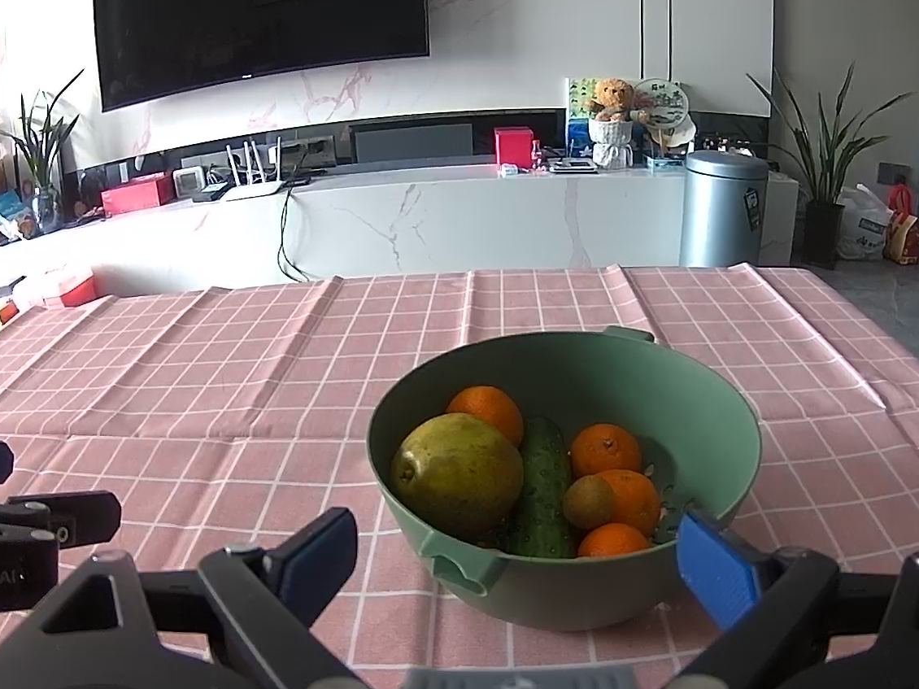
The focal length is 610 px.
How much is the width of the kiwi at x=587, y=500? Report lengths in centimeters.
Approximately 2.6 centimeters.
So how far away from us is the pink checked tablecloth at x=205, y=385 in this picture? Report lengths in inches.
Approximately 19.3 inches.
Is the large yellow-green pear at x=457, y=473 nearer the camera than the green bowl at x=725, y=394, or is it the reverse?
The large yellow-green pear.
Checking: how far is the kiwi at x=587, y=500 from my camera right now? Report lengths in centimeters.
Approximately 28.7 centimeters.
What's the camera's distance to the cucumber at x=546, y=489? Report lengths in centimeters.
Approximately 31.2 centimeters.
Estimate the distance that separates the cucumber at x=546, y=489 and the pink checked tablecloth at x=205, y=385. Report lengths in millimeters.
Approximately 346 millimeters.
